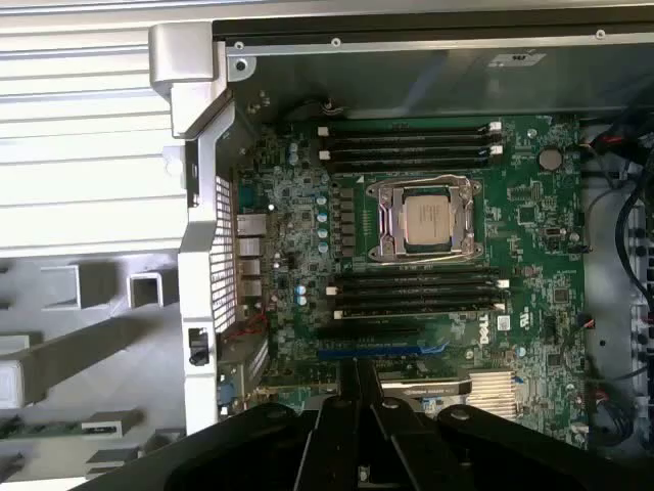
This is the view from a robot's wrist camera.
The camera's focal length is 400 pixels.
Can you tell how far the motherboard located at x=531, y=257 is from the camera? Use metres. 0.357 m
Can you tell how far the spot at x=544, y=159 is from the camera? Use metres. 0.352 m
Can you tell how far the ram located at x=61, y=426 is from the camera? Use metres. 0.372 m
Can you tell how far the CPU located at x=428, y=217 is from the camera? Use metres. 0.350 m
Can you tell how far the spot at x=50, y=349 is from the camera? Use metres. 0.268 m
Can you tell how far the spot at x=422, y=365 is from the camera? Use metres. 0.317 m
